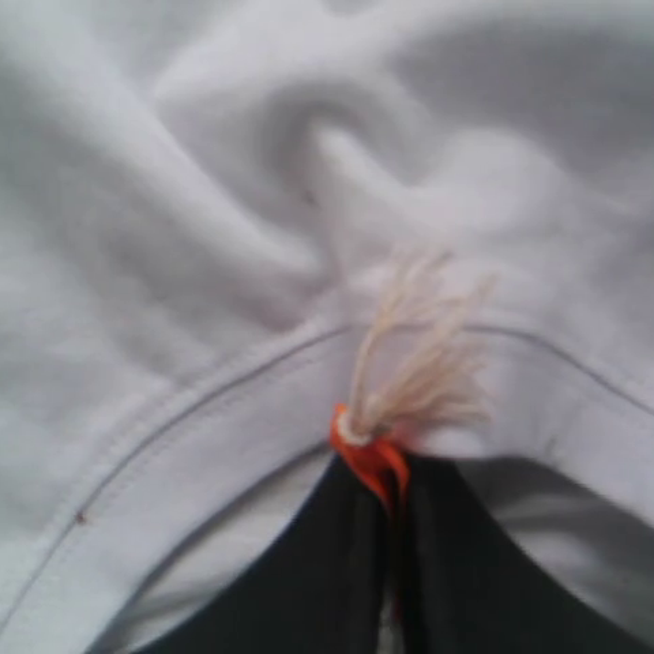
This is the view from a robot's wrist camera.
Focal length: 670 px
how do i move the hand so it points straight at the orange neck tag at x=368, y=457, left/right and up/down
Left: 0.4 cm / up: 1.3 cm
How far across, left or right, is the ribbed collar at x=226, y=438 from the jaws?
[1] right: 2.9 cm
[2] left: 2.9 cm
2
Please tell me the depth of the orange neck tag at x=368, y=457 as seen from the camera.
[1] 6.9 cm
[2] 10.2 cm
2
